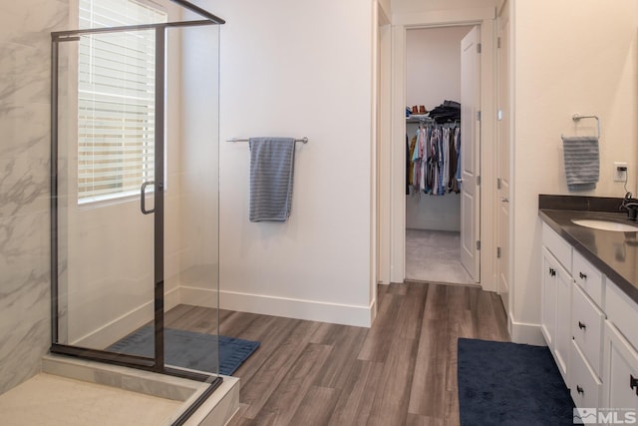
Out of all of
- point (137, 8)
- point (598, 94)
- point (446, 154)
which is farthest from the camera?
point (446, 154)

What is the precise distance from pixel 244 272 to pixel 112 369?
1.49 m

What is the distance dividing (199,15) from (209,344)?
60.8 inches

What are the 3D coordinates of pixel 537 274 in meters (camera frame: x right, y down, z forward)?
(1.39, 0.39, 2.83)

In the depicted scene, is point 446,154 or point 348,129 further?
point 446,154

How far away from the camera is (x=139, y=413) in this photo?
6.28 feet

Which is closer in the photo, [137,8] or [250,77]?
[137,8]

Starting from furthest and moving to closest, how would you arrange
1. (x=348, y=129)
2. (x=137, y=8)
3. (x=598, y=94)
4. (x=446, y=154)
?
(x=446, y=154) → (x=348, y=129) → (x=598, y=94) → (x=137, y=8)

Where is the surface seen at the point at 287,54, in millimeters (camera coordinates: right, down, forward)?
(-232, -1169, 3287)

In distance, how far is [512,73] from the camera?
110 inches

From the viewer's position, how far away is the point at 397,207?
4.25 meters

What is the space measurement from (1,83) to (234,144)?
1.80 meters

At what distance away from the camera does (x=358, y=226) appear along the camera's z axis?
10.5 feet

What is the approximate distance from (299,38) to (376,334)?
7.16 feet

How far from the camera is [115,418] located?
6.14 ft

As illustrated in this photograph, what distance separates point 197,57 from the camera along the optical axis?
2.11m

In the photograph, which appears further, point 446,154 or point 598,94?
point 446,154

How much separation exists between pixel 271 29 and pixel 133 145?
1726mm

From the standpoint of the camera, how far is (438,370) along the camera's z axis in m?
2.54

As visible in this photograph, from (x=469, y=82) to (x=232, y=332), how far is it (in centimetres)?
323

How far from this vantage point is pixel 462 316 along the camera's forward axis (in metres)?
3.42

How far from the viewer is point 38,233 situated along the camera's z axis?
2080mm

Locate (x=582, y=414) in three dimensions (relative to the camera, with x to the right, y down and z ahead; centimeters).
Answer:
(107, 82, 181)
